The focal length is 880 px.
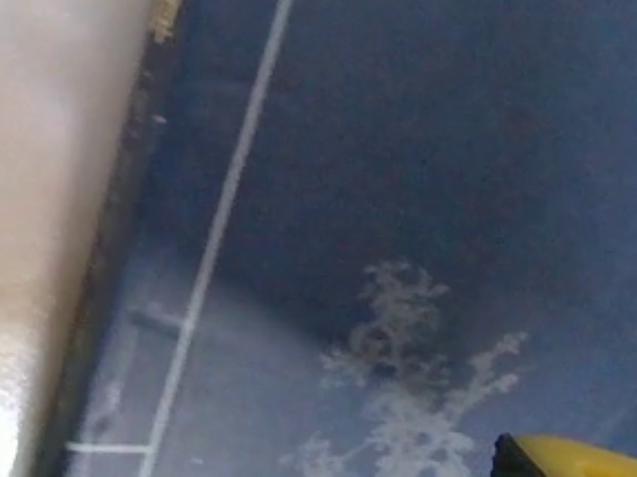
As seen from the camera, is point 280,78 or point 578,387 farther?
point 578,387

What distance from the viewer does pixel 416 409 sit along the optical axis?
108 mm

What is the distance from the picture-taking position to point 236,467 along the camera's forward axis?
0.330ft

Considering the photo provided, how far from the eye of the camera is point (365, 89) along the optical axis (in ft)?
0.285

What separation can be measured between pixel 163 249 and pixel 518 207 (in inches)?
1.64

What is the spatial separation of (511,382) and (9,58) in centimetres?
7.2

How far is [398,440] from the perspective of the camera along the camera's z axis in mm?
109

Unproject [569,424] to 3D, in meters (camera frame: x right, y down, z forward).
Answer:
(0.033, 0.025, 0.123)

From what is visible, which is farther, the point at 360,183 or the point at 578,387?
the point at 578,387

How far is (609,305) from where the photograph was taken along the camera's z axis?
115 mm

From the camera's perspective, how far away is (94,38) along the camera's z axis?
0.079 meters

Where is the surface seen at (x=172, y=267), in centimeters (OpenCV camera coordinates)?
(-1.4, 0.3, 8.6)

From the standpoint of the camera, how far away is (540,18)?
92 mm

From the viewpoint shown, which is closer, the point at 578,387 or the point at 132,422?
the point at 132,422

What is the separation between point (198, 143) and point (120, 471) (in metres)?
0.037

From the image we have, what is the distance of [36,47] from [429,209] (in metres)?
0.045

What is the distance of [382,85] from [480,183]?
0.059ft

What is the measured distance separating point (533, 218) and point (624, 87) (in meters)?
0.018

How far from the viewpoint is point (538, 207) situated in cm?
10.3

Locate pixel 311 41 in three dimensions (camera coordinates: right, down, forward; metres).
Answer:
(-0.001, -0.019, 0.082)

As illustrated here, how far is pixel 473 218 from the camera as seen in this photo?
0.326 ft
